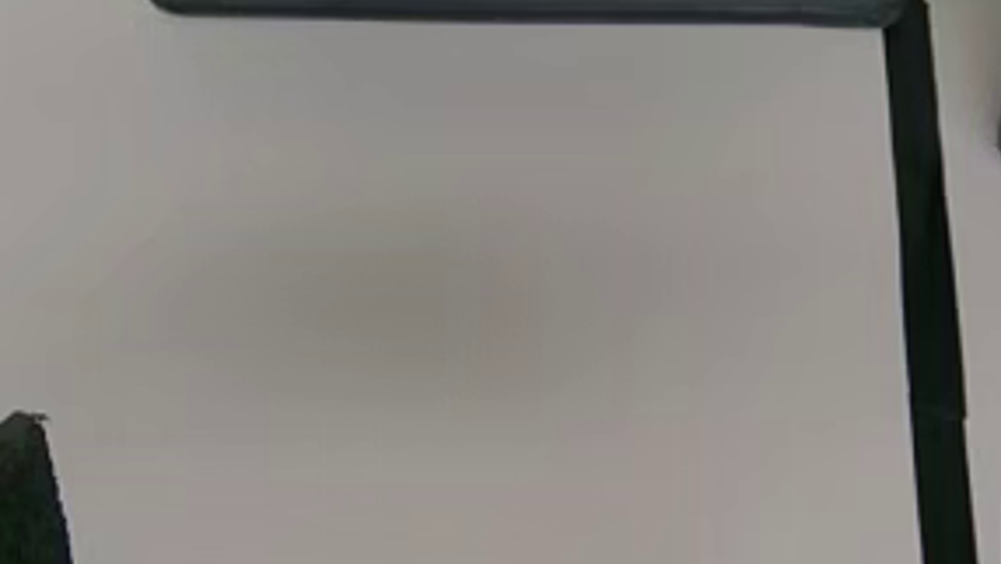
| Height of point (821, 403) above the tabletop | 0.0 centimeters |
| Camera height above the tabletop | 43.5 centimeters |
